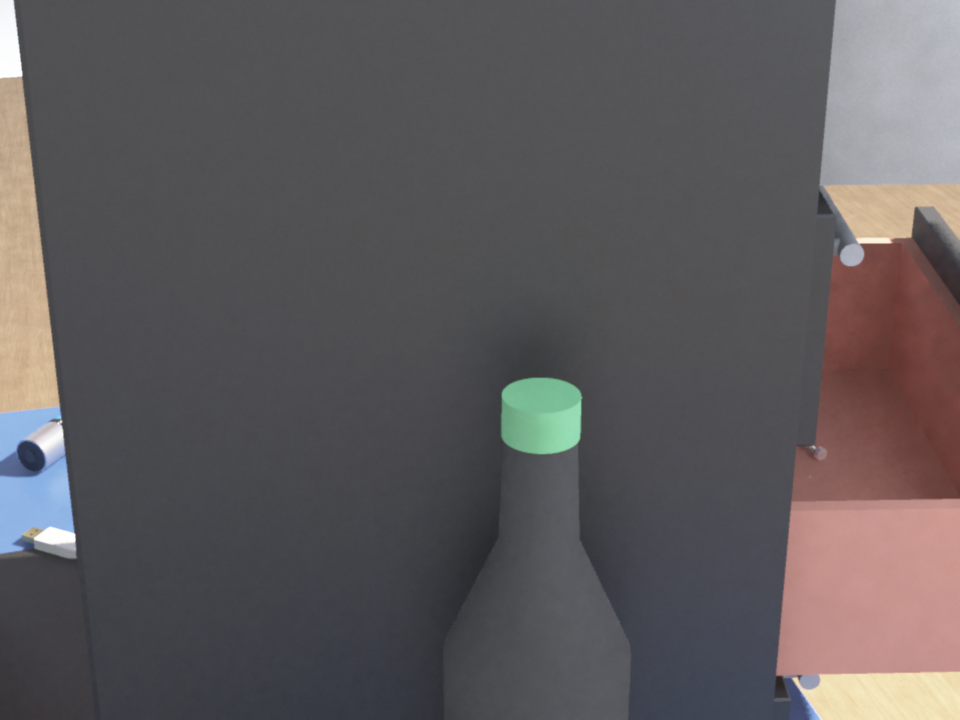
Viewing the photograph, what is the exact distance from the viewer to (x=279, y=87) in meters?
0.65

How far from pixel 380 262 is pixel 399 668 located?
191 millimetres

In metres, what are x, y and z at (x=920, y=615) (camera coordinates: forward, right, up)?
(0.782, 0.197, -0.114)

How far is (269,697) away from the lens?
30.30 inches

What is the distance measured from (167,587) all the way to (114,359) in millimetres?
108

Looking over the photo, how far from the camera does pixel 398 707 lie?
0.77 metres

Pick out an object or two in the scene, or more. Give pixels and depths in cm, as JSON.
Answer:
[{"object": "plug", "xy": [52, 541], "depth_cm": 112.6}]

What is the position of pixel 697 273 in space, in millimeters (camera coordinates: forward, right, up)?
(689, 86, 34)

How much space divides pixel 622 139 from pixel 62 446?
678mm

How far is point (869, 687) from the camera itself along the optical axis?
8.169 feet

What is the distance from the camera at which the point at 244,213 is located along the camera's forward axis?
673 mm

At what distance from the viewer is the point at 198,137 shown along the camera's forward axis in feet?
2.16

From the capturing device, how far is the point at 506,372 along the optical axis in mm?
705

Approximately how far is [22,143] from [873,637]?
13.772 feet

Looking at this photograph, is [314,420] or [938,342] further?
[938,342]

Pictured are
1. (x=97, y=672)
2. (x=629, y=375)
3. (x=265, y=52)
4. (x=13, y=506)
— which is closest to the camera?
(x=265, y=52)

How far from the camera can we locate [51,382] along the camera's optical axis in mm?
3375

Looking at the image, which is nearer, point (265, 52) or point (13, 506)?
point (265, 52)
